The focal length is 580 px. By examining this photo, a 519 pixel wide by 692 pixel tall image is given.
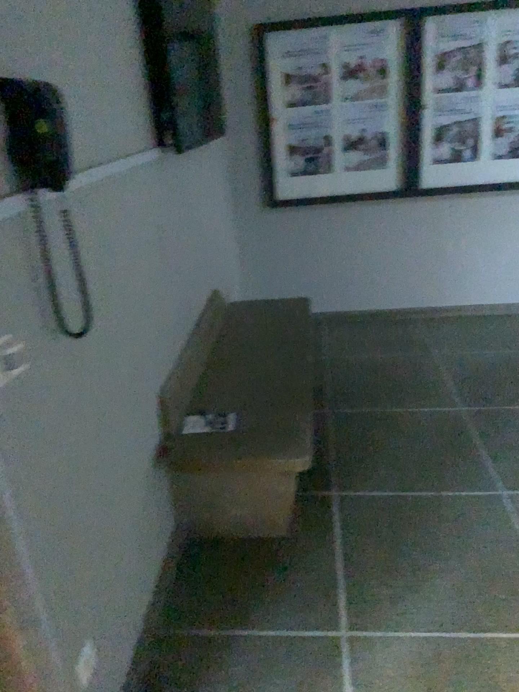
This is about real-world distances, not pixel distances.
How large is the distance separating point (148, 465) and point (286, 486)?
59cm

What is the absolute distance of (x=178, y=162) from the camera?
7.73ft

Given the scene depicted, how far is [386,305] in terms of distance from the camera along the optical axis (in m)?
4.27

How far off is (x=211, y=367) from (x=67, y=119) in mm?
1396

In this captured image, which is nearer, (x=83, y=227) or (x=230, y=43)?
(x=83, y=227)

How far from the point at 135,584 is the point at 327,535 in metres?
0.78

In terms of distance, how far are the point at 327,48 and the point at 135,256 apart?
2532mm

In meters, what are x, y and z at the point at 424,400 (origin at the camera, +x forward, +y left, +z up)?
(3.11, -0.89, -0.33)

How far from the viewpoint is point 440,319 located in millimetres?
4152

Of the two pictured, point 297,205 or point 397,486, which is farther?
point 297,205

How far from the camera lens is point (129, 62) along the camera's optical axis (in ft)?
5.91

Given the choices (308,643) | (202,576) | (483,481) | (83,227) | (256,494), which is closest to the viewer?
(83,227)

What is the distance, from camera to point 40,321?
117cm

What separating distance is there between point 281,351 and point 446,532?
1.06 m

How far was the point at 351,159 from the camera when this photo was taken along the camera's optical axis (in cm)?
390

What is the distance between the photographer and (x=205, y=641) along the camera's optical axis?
1.82 meters

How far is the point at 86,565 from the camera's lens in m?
1.42

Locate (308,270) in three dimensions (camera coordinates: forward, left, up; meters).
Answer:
(4.23, -0.36, 0.50)

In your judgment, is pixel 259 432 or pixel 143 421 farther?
pixel 259 432

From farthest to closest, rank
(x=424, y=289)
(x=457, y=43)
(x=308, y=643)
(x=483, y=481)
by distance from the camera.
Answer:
(x=424, y=289) → (x=457, y=43) → (x=483, y=481) → (x=308, y=643)

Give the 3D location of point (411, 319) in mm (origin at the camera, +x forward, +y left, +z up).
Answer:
(4188, -1105, 141)

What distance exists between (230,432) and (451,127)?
2.76 m

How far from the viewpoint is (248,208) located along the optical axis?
4074 millimetres
